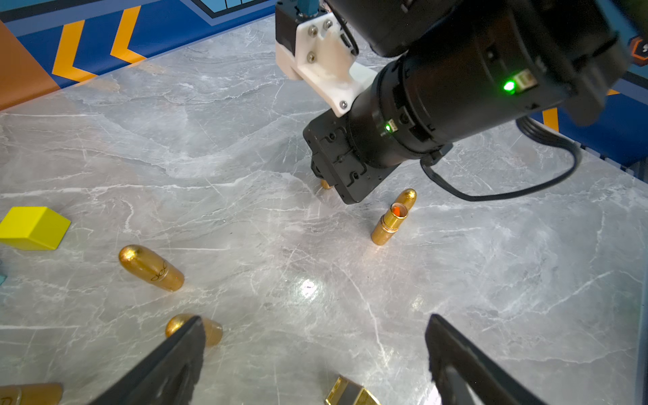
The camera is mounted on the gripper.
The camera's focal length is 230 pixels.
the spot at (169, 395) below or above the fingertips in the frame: below
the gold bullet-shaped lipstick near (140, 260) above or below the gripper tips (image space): above
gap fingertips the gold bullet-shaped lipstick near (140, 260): 139 mm
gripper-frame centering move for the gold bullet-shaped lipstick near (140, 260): 123 mm left / 20 mm down
